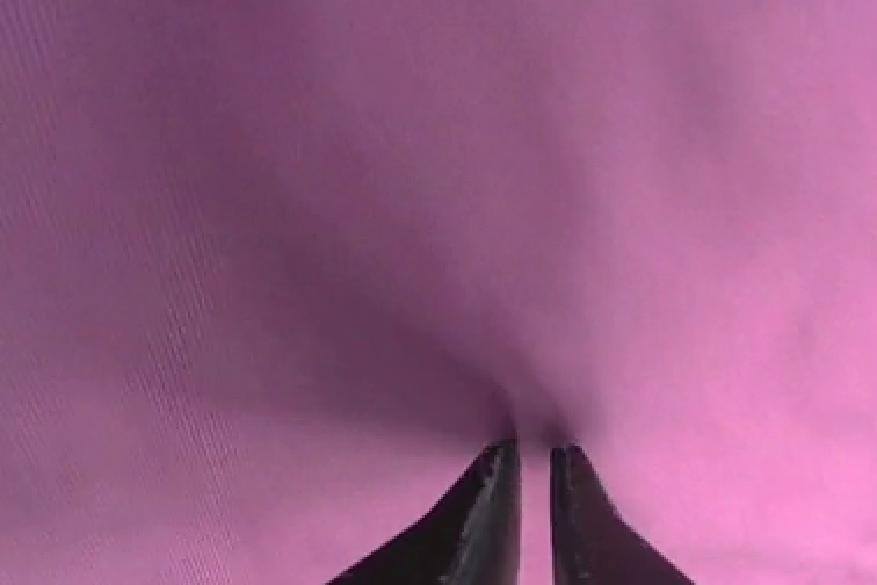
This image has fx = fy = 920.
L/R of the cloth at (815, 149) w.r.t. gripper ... Right
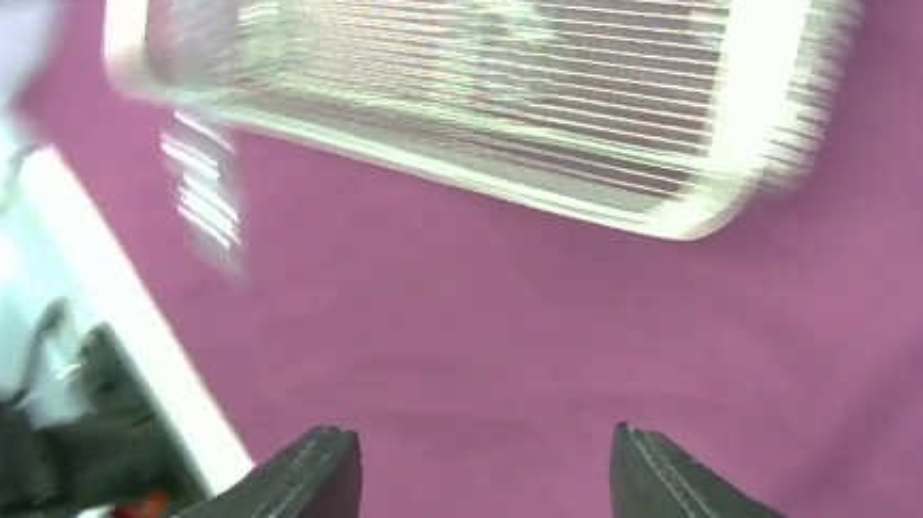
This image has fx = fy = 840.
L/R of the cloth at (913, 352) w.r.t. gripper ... Right
